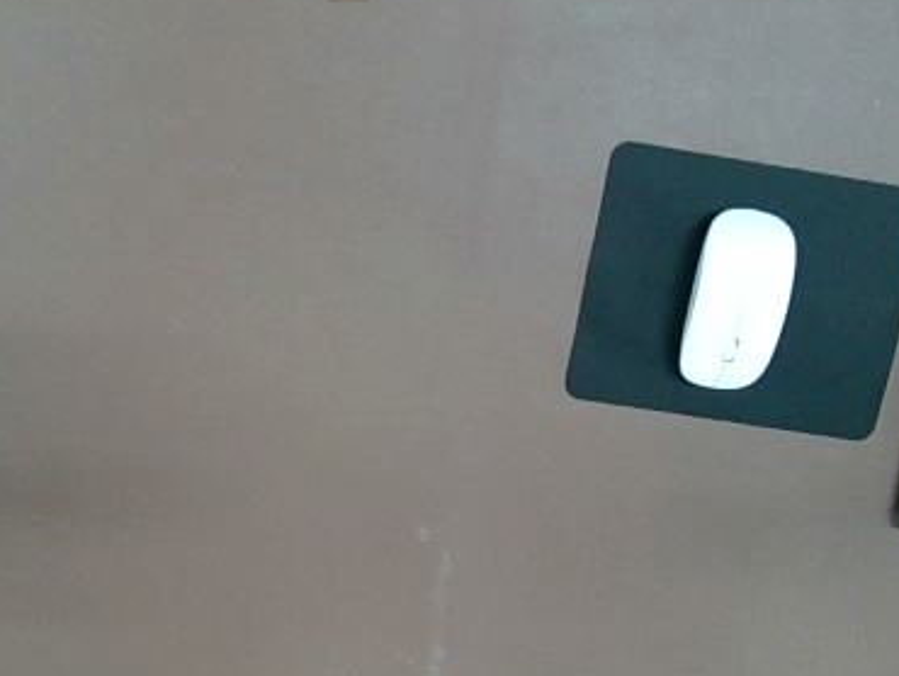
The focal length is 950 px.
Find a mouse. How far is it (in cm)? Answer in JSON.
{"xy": [744, 280], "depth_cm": 56.6}
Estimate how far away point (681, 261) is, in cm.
58.6
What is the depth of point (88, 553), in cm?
62.0
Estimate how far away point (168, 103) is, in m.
0.566
